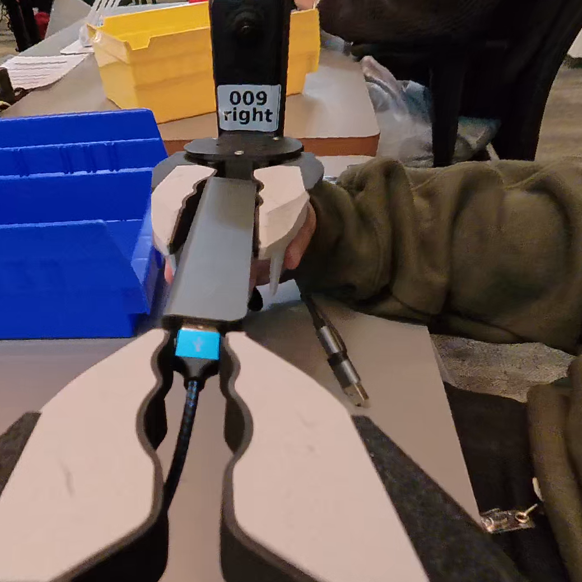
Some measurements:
Q: Find the distance between pixel [89, 279] and the yellow bin at pixel [169, 64]. Report lengths in inches. Leave out the unit.
A: 17.7
Q: The yellow bin at pixel [169, 64] vs the dark grey hub at pixel [214, 254]: is the first one nearer the camera?
A: nope
Q: In the actual world, the blue USB plug at pixel [198, 341] is how far from the loose metal plug at pixel [341, 364] in inches? Leave out the unit.
A: 7.2
Q: What's the spatial distance between the dark grey hub at pixel [214, 254] and pixel [478, 165] in inches? Leave out the unit.
A: 9.5
Q: Please determine how far apart pixel [504, 464] and pixel [137, 282] are. Report lengths in inches. Leave out the unit.
A: 10.1
Q: Can you tell how far the blue USB plug at pixel [198, 341] is from the camera in inches? Leave out the unit.
A: 5.5
Q: Tell me the distance between the camera and the loose metal plug at pixel [341, 364]. Report lengths in inches. Leave out the unit.
A: 12.1
